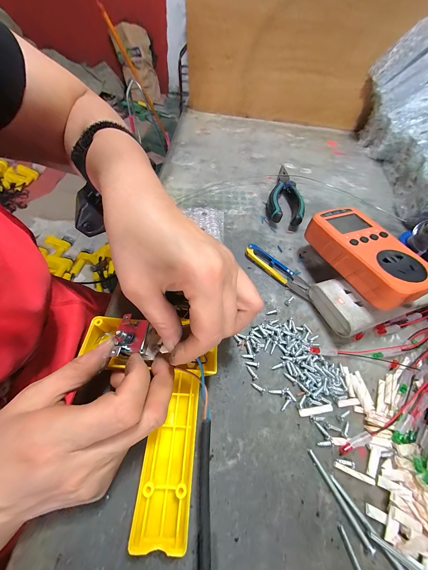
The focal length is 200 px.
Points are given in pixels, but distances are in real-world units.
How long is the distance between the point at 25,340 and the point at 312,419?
0.266 metres

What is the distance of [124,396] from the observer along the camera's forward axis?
11.1 cm

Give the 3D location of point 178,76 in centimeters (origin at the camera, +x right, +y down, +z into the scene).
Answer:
(-35.9, -210.7, 203.9)

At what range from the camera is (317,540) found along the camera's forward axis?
14.2cm

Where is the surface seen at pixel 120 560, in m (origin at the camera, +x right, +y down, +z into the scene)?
(-0.060, 0.178, 0.130)

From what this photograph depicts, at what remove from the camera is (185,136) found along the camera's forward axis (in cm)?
42.2

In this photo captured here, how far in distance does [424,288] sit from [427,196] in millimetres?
221

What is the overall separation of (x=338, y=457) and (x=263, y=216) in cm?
28.7

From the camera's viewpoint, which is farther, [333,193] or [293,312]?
[333,193]

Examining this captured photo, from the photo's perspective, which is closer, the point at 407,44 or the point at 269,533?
the point at 269,533

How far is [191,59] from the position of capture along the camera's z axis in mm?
413

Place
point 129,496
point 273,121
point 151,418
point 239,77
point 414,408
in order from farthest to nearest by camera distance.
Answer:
point 273,121 → point 239,77 → point 414,408 → point 129,496 → point 151,418

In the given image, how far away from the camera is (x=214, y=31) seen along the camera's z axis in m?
0.375

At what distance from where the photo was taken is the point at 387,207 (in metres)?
0.347

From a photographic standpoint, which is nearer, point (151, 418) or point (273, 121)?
point (151, 418)

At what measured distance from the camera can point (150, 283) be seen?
0.122 m

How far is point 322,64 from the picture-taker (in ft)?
1.274

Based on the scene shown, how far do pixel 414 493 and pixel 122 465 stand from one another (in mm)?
220

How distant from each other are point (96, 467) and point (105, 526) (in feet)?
0.225

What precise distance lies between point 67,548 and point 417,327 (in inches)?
14.35

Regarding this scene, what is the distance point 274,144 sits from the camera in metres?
0.432

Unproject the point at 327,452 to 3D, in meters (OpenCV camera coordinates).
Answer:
(0.094, 0.139, 0.167)

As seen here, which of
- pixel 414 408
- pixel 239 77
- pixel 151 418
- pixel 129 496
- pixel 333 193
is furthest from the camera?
pixel 239 77
